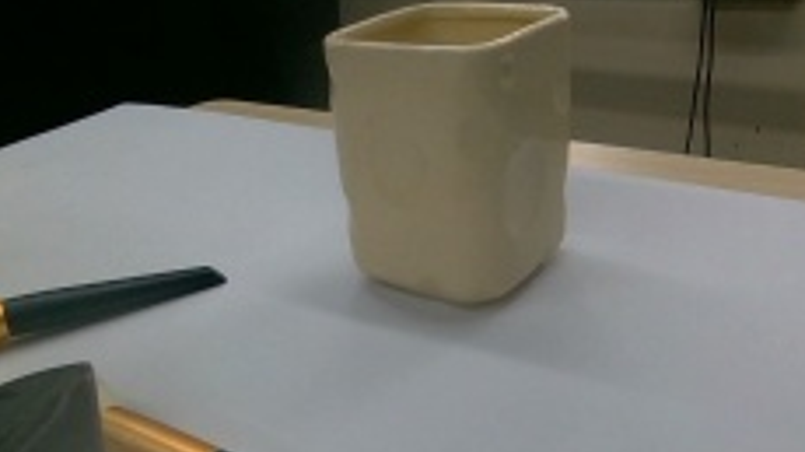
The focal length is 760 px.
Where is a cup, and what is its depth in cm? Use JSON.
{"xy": [449, 68], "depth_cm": 26.8}
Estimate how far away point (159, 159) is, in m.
0.544
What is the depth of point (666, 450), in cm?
24.1
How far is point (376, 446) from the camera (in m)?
0.257
